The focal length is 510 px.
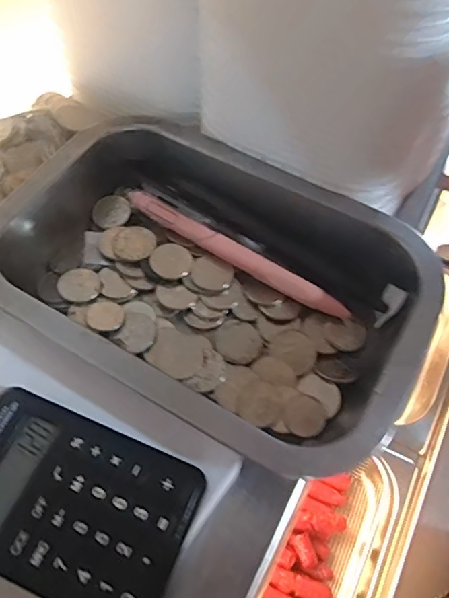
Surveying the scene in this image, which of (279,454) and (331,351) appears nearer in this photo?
(279,454)

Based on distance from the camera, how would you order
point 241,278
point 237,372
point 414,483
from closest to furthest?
point 237,372
point 241,278
point 414,483

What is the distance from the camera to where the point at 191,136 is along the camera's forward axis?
0.280 m

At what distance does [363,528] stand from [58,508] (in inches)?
25.14

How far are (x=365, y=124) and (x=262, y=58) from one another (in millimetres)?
55

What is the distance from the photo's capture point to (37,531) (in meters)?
0.186

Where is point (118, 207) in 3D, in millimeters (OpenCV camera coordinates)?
(-62, -53, 294)

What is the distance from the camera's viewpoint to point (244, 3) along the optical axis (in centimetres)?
21.1

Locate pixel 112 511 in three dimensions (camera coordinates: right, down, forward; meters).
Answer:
(-0.042, 0.079, 0.190)

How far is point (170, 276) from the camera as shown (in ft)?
0.886

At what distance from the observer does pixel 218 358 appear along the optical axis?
0.251 metres

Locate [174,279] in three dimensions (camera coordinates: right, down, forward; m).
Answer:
(-0.027, -0.010, 0.270)

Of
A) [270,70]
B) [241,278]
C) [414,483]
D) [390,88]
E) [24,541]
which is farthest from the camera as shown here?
[414,483]

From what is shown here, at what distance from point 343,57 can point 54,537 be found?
0.212 m

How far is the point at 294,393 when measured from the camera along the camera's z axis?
244mm

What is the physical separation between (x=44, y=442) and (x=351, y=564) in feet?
2.107

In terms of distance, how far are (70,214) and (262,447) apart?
0.584 feet

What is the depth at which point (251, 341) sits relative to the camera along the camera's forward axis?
0.846 feet

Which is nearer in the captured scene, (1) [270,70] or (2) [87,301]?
(1) [270,70]

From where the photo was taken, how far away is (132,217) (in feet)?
0.957

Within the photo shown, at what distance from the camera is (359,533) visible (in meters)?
0.719

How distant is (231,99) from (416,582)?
62.4 cm

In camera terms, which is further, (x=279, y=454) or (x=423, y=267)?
(x=423, y=267)
